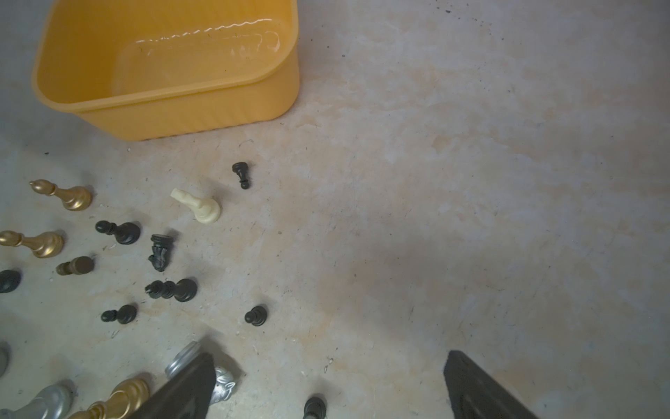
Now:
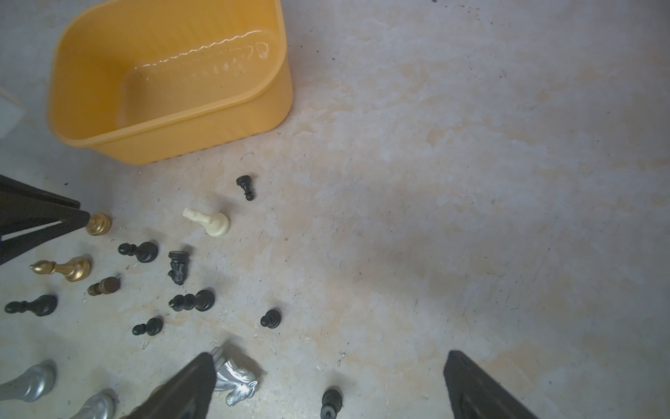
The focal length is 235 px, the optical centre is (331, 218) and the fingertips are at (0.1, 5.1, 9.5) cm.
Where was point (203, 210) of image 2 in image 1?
[194, 194]
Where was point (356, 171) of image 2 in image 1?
[359, 170]
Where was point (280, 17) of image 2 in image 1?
[293, 4]
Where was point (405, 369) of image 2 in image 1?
[395, 381]
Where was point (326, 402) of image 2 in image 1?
[309, 411]
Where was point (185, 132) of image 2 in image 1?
[182, 110]
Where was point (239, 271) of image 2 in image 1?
[226, 262]
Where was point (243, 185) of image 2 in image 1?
[238, 172]
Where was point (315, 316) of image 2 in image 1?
[304, 317]
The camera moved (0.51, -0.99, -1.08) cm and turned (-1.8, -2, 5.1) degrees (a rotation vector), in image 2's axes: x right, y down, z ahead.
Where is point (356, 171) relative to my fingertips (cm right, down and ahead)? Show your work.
Same point in image 1: (359, 170)
Lens distortion: small
With the camera's turn undone = (359, 170) rotated by (1.8, 2, -5.1) degrees = (363, 159)
Disparity in y = 159 − 171 = -12 px
Pixels from centre = 159 − 218 = -59 px
Depth = (focal length × move down − pixels from centre × move ahead) ÷ disparity = (235 × (-0.99) − (-59) × (-1.08)) ÷ (-12) = (-232.65 − 63.72) ÷ (-12) = -296.37 ÷ (-12) = 24.7 cm
Right of the camera ≈ 2.7 cm
Down from the camera ≈ -4.6 cm
Offset = (right, down, depth) − fingertips = (2.7, -4.6, 24.7) − (0.1, 5.1, 9.5) = (2.6, -9.7, 15.2) cm
Between the fingers? no
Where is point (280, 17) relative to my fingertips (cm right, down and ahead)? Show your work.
Same point in image 1: (293, 4)
Lens distortion: small
With the camera's turn undone = (293, 4) rotated by (1.8, 2, -5.1) degrees = (281, -4)
Disparity in y = -4 − 17 = -21 px
Pixels from centre = -4 − 218 = -222 px
Depth = (focal length × move down − pixels from centre × move ahead) ÷ disparity = (235 × (-0.99) − (-222) × (-1.08)) ÷ (-21) = (-232.65 − 239.76) ÷ (-21) = -472.41 ÷ (-21) = 22.5 cm
Right of the camera ≈ -4.8 cm
Down from the camera ≈ -17.9 cm
Offset = (right, down, depth) − fingertips = (-4.8, -17.9, 22.5) − (0.1, 5.1, 9.5) = (-4.9, -23.0, 13.0) cm
Between the fingers? no
